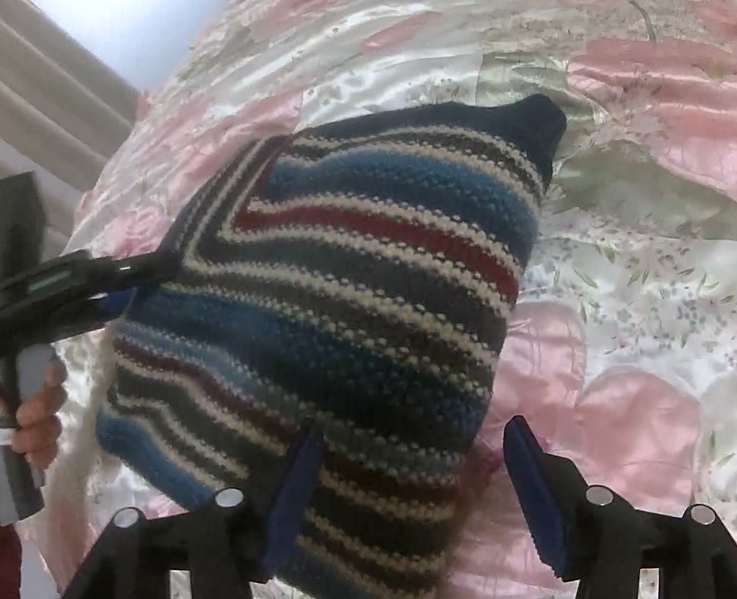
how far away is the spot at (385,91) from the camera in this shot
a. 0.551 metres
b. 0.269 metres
b
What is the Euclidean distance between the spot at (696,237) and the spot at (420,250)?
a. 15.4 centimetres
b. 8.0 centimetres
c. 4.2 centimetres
a
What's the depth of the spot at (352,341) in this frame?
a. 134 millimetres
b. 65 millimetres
a
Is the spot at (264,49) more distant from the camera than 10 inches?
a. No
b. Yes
b
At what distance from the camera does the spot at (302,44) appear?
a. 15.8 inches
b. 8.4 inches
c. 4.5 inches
a
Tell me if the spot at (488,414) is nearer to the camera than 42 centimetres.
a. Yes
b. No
a
